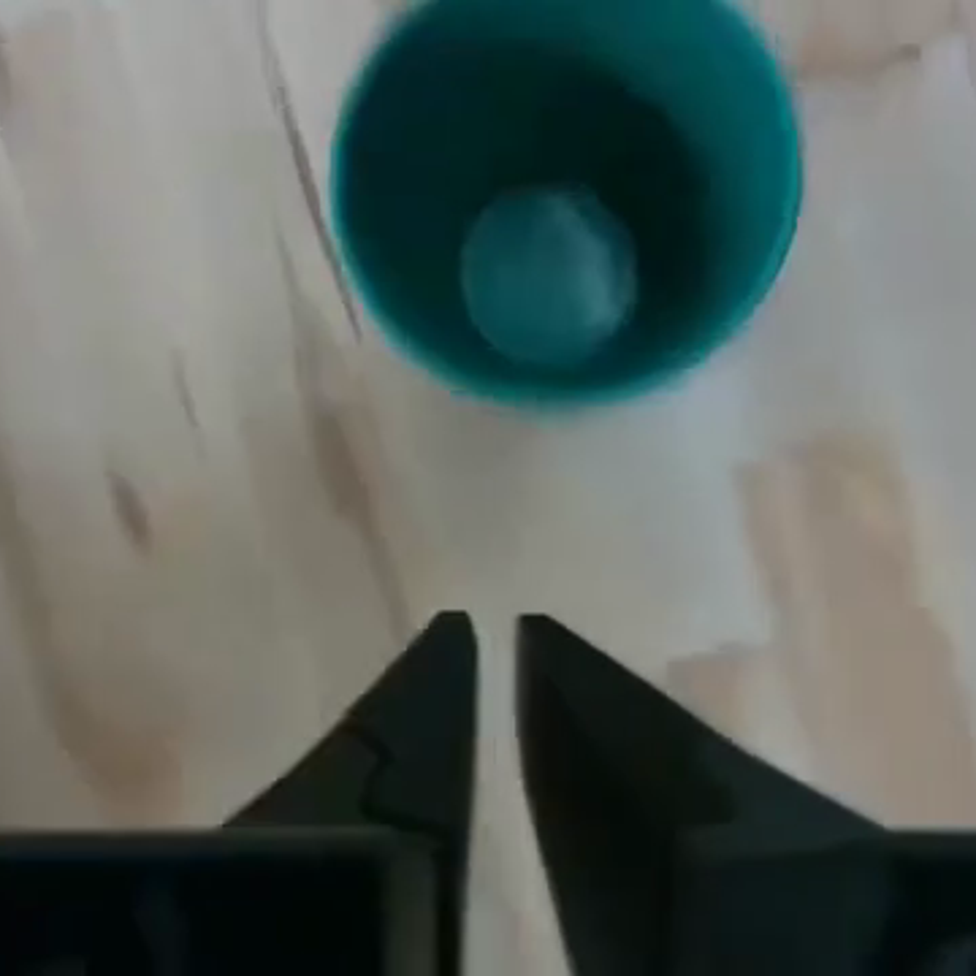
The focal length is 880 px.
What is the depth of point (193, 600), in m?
0.268
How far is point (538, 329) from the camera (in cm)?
24.7
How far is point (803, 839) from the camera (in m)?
0.056
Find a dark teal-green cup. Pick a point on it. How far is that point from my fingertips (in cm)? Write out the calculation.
Where the fingertips would meet: at (495, 649), depth: about 11.0 cm
Dark teal-green cup: at (608, 96), depth: about 18.6 cm
Forward = object depth - fingertip depth = 18.6 - 11.0 = 7.6 cm
Right of the fingertips: about 3.1 cm
Down from the fingertips: about -10.4 cm
Distance = sqrt(forward^2 + right^2 + down^2) = sqrt(7.6^2 + 3.1^2 + (-10.4)^2) = 13.2 cm
